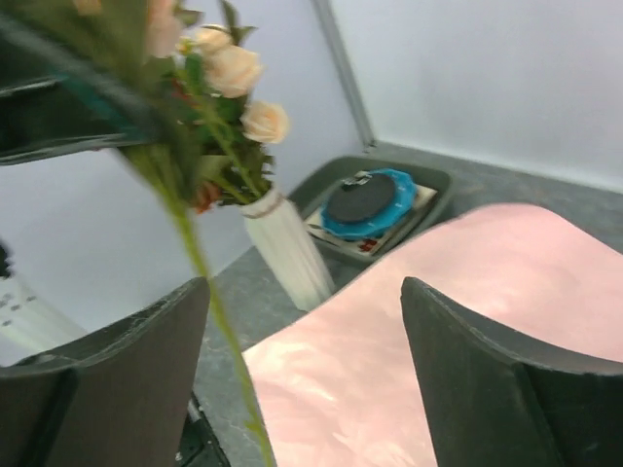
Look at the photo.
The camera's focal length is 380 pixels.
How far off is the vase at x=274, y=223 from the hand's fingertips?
16.2 in
